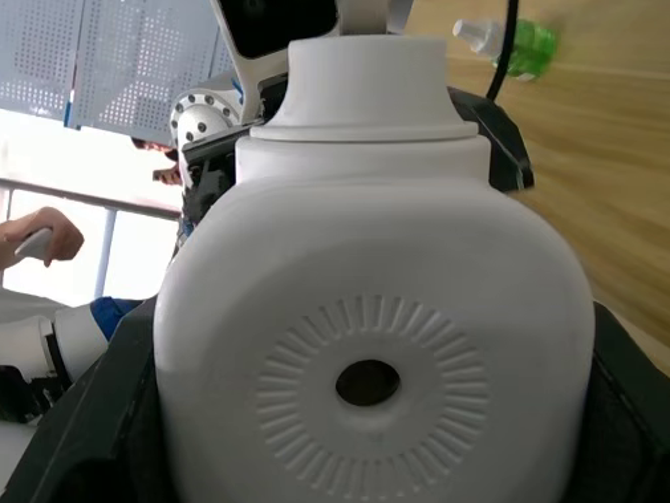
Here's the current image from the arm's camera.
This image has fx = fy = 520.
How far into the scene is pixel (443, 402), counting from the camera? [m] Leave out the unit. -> 0.069
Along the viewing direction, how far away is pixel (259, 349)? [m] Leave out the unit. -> 0.064
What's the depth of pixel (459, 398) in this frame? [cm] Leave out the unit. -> 6.9
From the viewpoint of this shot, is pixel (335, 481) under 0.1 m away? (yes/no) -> Yes.
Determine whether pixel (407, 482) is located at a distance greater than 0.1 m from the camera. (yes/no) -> No.
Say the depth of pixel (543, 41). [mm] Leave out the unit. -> 422
